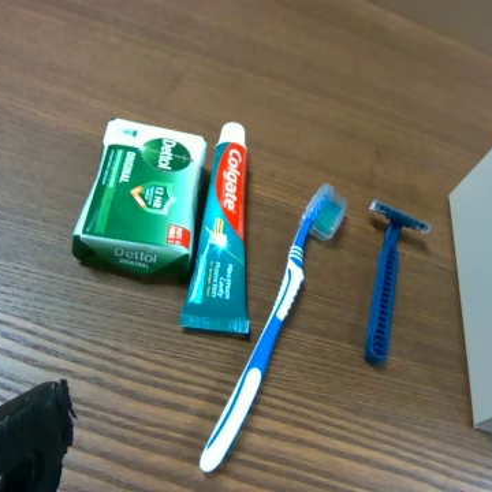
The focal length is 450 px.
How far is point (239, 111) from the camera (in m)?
0.334
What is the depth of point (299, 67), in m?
0.398
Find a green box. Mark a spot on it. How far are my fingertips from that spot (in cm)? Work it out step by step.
Where the fingertips would meet: at (284, 404), depth ≈ 9.5 cm
Green box: at (135, 226), depth ≈ 21.5 cm
Forward = object depth − fingertip depth = 21.5 − 9.5 = 12.0 cm
Right of the fingertips ≈ -7.3 cm
Down from the fingertips ≈ -4.4 cm
Distance = √(forward² + right² + down²) = √(12.0² + (-7.3)² + (-4.4)²) = 14.7 cm
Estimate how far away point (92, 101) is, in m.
0.290
